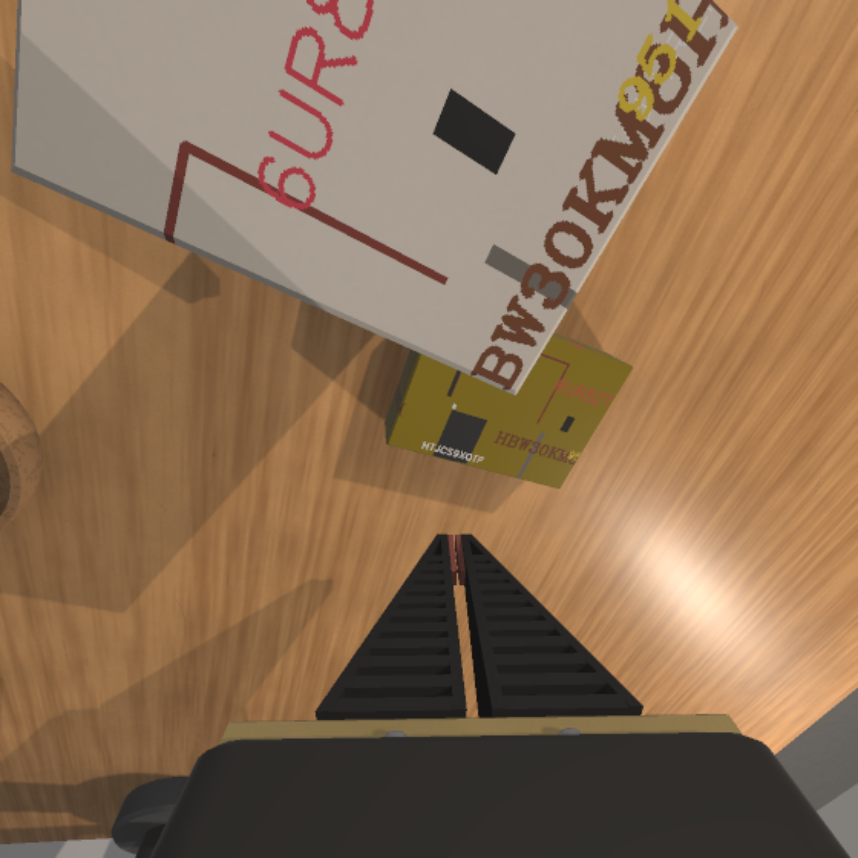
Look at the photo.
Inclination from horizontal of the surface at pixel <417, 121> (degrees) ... 0
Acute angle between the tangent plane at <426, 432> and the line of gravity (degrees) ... 90
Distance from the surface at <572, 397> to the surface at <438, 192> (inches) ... 5.5
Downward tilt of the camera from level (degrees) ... 62
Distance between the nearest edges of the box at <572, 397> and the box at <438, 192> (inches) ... 0.2
